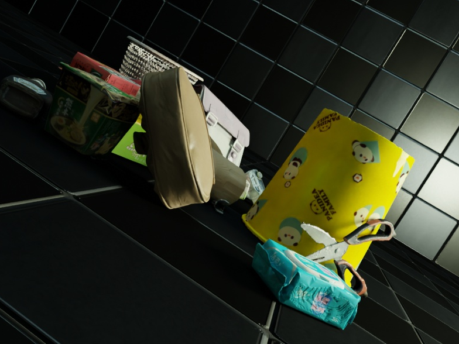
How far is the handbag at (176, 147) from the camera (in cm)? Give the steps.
Opposite edges: (160, 71), (187, 205)
Physical span ≈ 20.6 cm
Apparent span = √((187 − 160)² + (205 − 71)²) = 137 px
Focal length ≈ 540 px
Depth = focal length × physical span / apparent span = 540 × 20.6 / 137 = 81.2 cm
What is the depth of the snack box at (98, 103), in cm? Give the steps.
Opposite edges: (56, 84), (132, 126)
Physical span ≈ 13.2 cm
Apparent span = √((132 − 56)² + (126 − 84)²) = 87 px
Depth = focal length × physical span / apparent span = 540 × 13.2 / 87 = 81.9 cm
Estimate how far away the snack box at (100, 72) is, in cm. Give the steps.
Opposite edges: (72, 58), (139, 91)
Physical span ≈ 14.0 cm
Apparent span = √((139 − 72)² + (91 − 58)²) = 75 px
Depth = focal length × physical span / apparent span = 540 × 14.0 / 75 = 100.8 cm
